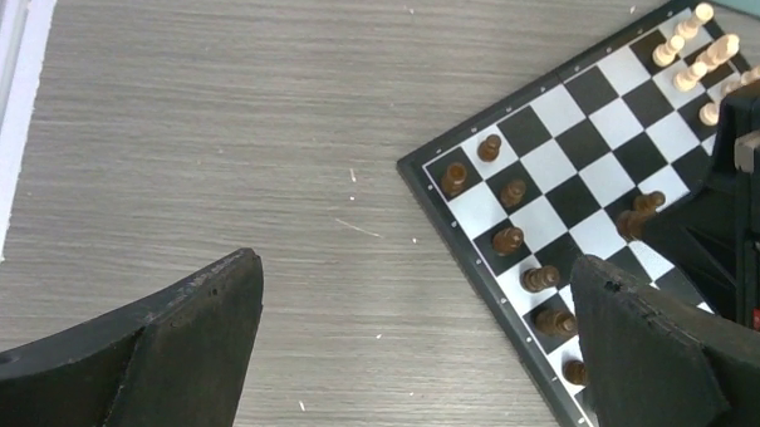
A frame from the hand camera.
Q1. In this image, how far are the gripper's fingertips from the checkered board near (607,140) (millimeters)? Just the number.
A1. 301

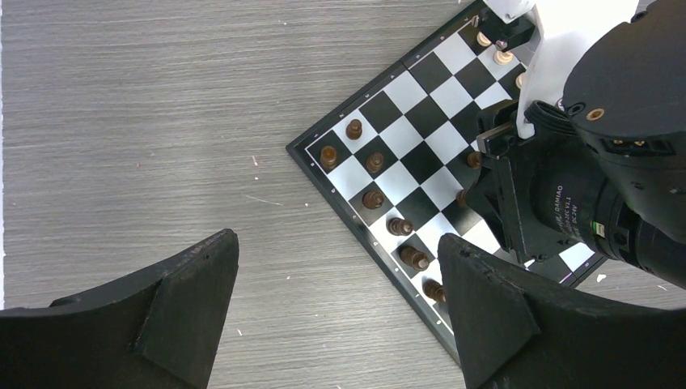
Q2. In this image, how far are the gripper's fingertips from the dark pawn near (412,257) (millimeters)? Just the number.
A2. 163

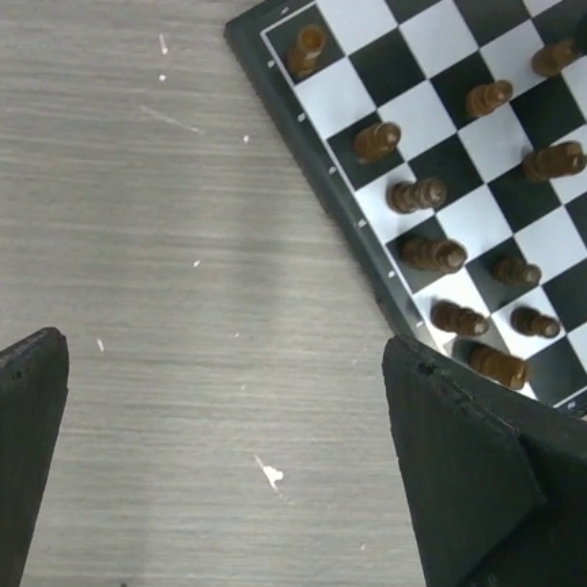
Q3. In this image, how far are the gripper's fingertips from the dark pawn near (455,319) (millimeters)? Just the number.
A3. 180

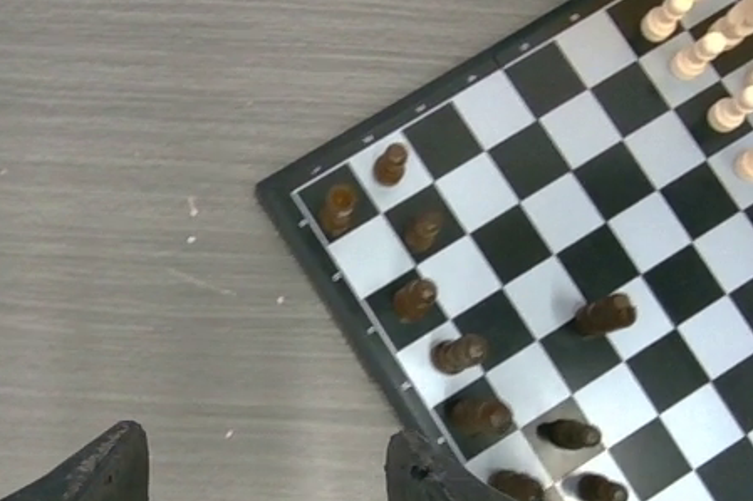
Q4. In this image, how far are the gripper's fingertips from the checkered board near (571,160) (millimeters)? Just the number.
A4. 290

